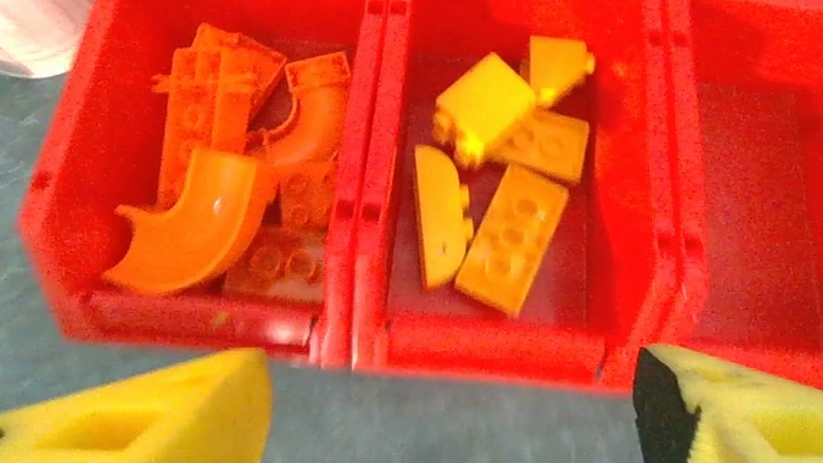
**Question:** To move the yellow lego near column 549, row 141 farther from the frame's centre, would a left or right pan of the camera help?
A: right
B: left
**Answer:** B

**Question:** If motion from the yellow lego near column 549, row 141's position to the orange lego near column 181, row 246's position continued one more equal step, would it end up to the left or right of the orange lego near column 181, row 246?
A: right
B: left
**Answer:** B

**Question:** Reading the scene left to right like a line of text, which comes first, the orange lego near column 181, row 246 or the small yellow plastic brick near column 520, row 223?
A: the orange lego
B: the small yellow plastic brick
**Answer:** A

